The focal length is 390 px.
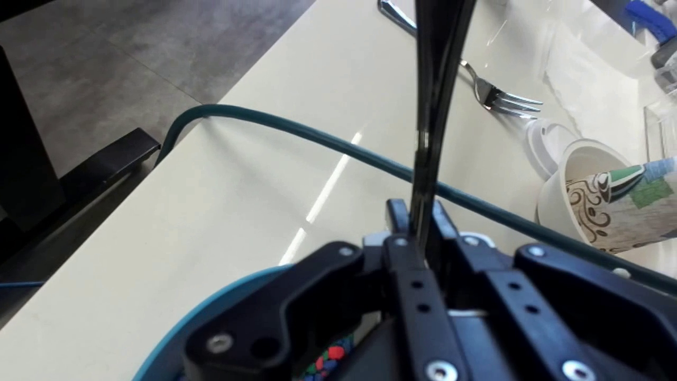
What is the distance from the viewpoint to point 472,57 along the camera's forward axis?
0.457m

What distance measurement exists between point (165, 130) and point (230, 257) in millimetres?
1053

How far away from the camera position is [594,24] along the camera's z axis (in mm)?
655

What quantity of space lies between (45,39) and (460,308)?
1446 mm

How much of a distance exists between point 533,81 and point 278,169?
0.375 metres

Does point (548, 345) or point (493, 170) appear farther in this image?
point (493, 170)

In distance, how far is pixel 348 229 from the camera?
29.0 cm

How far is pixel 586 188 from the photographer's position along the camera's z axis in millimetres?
354

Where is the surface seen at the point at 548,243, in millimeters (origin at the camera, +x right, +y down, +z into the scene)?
(112, 28, 211)

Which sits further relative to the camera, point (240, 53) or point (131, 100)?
point (240, 53)

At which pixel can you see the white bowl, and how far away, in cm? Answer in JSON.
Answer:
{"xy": [555, 207], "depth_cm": 34.3}

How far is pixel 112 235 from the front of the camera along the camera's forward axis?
0.225 metres

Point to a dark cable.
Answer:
(327, 138)

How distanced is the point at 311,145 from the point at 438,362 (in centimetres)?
25.2

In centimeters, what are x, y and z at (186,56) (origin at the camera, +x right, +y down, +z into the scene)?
(-52.1, -45.7, 131.0)

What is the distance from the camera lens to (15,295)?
868 millimetres

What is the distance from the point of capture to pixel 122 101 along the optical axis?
1152 mm

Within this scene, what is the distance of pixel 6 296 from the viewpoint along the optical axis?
862 mm
